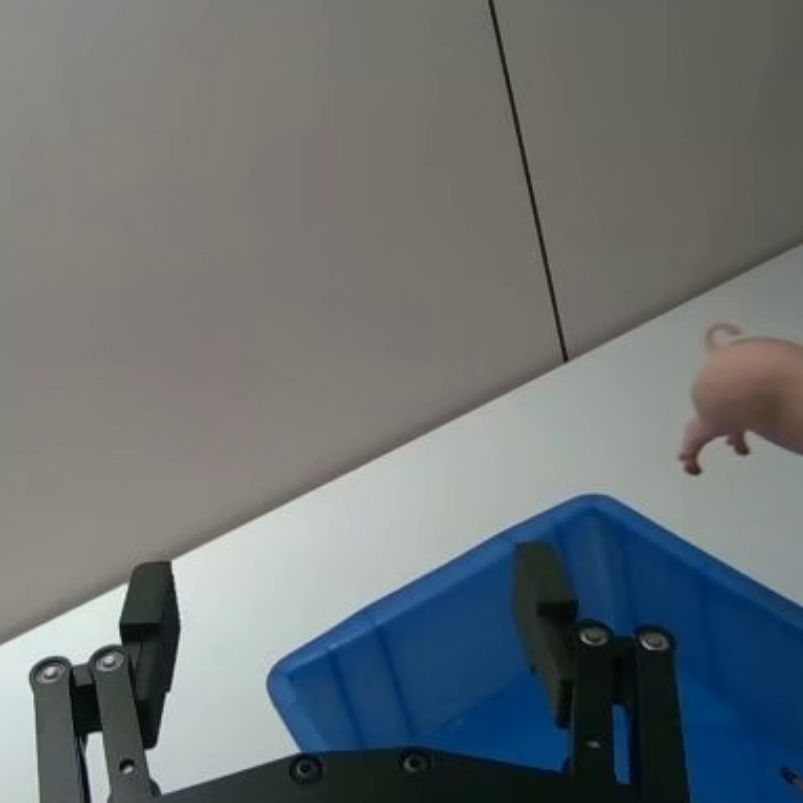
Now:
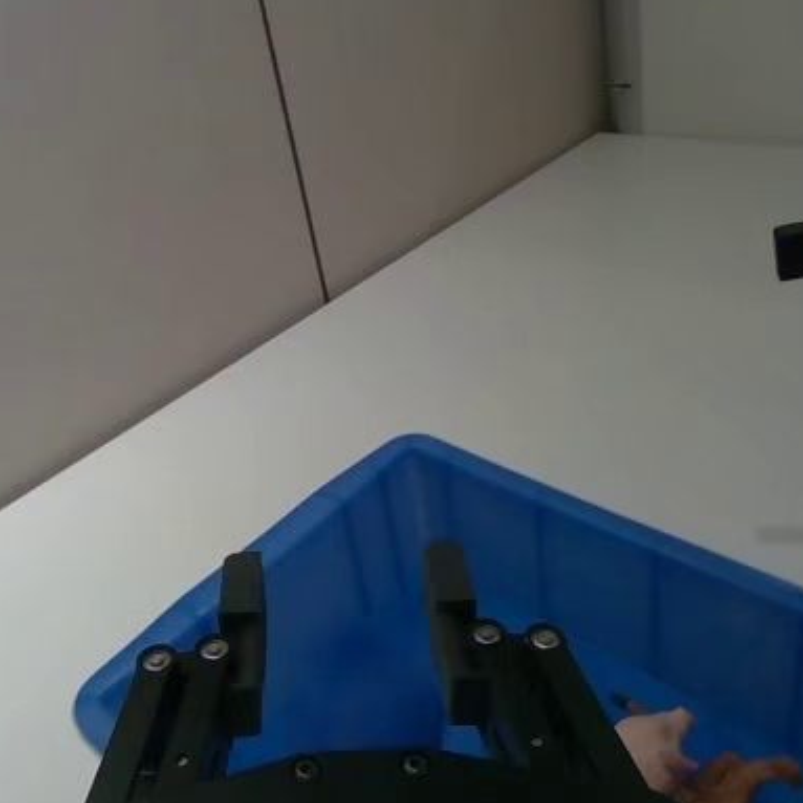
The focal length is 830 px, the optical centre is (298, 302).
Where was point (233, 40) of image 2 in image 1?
[475, 119]
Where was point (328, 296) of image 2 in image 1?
[566, 356]
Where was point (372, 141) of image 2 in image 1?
[618, 207]
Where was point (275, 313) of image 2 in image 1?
[511, 370]
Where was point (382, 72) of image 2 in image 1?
[631, 139]
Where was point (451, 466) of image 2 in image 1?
[625, 528]
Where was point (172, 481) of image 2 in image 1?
[393, 515]
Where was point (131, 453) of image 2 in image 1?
[362, 487]
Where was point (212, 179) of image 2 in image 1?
[451, 244]
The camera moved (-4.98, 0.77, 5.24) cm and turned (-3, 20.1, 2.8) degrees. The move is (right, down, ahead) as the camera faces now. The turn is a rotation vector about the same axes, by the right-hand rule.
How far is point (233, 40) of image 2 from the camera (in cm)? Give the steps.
In image 1: (475, 119)
Lens distortion: small
Corrected for the turn = (475, 119) rotated by (3, -20.1, -2.8) degrees = (171, 73)
Parallax in x = 171 − 233 = -62 px
Pixels from centre = 171 − 298 = -127 px
Depth = (focal length × move right − pixels from centre × move ahead) ÷ parallax = (830 × (-4.98) − (-127) × 5.24) ÷ (-62) = (-4133.4 − (-665.48)) ÷ (-62) = -3467.92 ÷ (-62) = 55.9 cm
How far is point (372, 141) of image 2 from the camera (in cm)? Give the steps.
In image 1: (618, 207)
Lens distortion: small
Corrected for the turn = (618, 207) rotated by (3, -20.1, -2.8) degrees = (308, 162)
Parallax in x = 308 − 372 = -64 px
Pixels from centre = 308 − 298 = 10 px
Depth = (focal length × move right − pixels from centre × move ahead) ÷ parallax = (830 × (-4.98) − 10 × 5.24) ÷ (-64) = (-4133.4 − 52.4) ÷ (-64) = -4185.8 ÷ (-64) = 65.4 cm
